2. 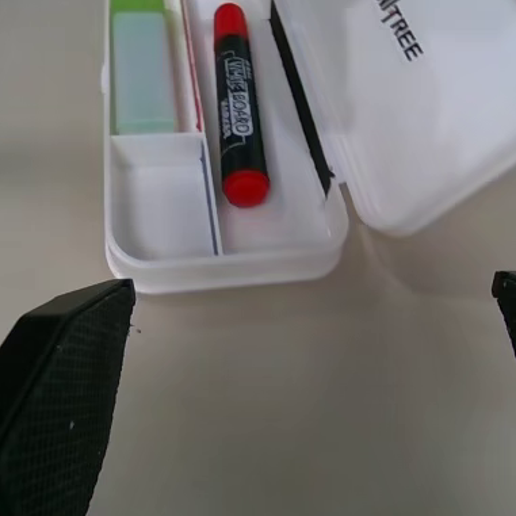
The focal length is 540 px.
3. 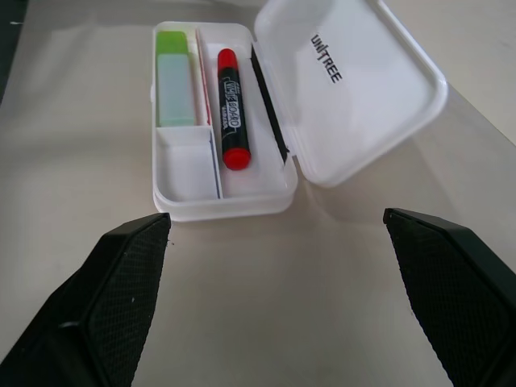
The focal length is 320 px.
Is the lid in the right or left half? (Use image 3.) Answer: right
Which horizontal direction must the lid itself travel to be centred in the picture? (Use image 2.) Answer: left
